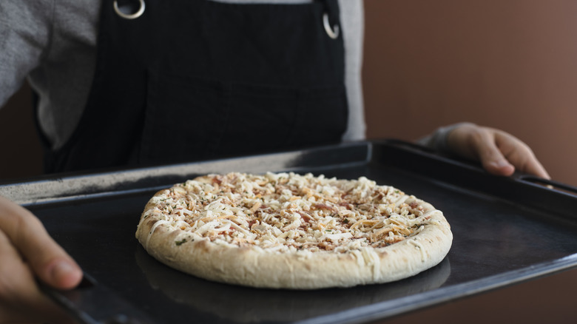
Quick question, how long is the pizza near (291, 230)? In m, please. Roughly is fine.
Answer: 0.28 m
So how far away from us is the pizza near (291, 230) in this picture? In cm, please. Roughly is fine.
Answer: 79 cm
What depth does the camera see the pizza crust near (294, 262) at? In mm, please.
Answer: 722 mm
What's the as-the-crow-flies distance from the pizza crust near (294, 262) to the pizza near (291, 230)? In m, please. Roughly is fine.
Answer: 0.07 m
